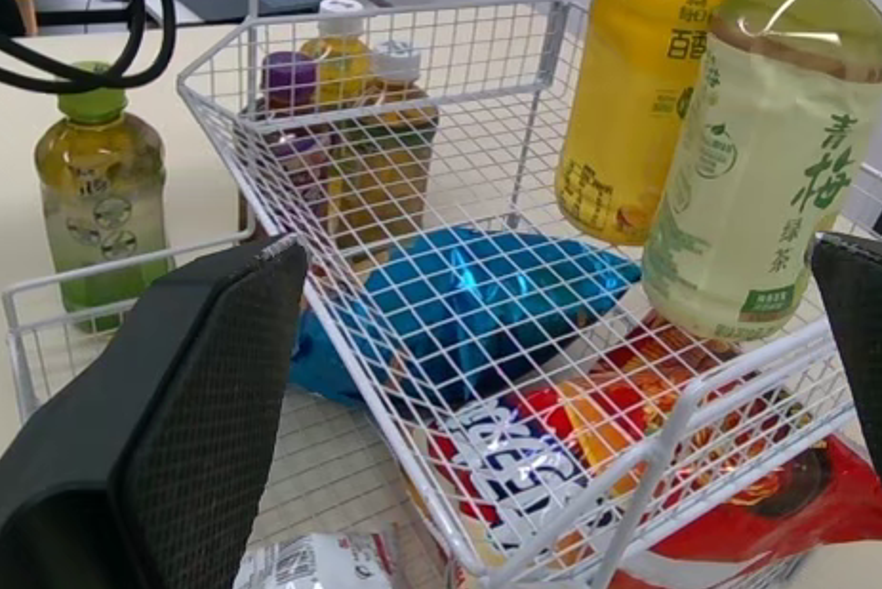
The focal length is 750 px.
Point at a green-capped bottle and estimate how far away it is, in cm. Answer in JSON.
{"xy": [801, 65], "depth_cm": 22.3}
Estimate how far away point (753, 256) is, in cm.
26.1
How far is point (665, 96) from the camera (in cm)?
29.5
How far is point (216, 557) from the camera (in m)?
0.071
